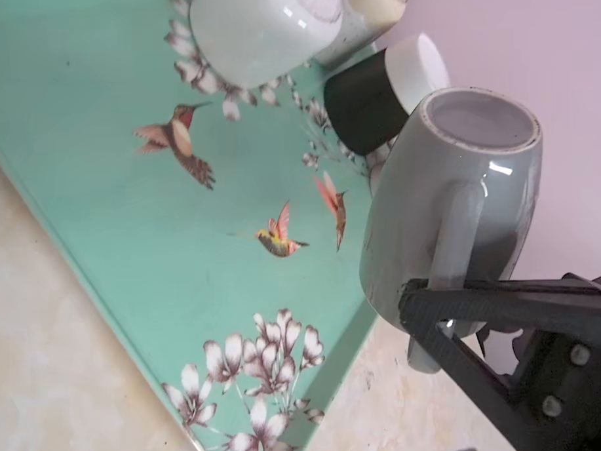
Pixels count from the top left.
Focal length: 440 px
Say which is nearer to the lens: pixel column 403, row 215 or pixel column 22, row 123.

Pixel column 403, row 215

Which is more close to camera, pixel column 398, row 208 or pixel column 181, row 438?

Pixel column 398, row 208

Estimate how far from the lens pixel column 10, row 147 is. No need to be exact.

223 millimeters

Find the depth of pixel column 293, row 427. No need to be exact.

301 millimeters

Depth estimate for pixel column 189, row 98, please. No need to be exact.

319 millimeters

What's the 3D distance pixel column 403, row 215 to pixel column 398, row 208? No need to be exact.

3 millimeters

